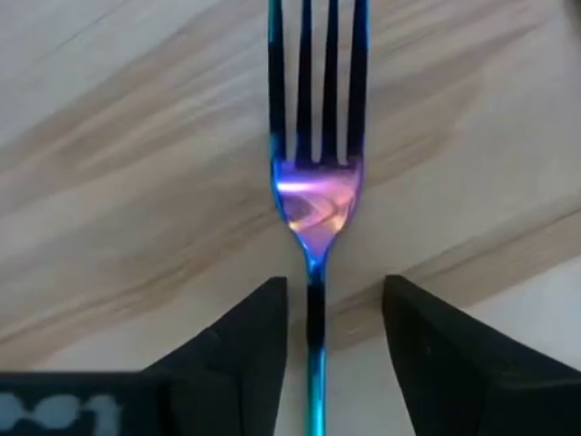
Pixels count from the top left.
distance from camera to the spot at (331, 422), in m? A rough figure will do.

0.11 m

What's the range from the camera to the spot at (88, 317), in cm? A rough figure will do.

11 cm

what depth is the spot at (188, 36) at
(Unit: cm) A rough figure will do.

10 cm

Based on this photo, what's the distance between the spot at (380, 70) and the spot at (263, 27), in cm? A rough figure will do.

3 cm

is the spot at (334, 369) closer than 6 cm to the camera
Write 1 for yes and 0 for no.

0

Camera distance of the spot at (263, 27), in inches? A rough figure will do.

4 in

